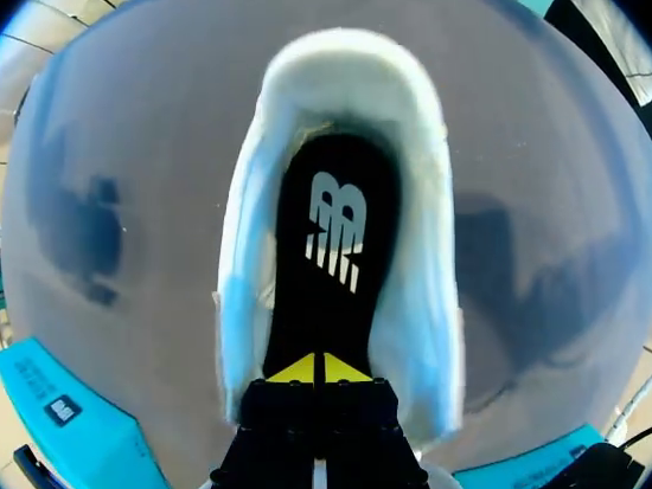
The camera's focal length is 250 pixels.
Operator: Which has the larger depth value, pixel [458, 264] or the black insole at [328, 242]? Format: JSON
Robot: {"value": "pixel [458, 264]"}
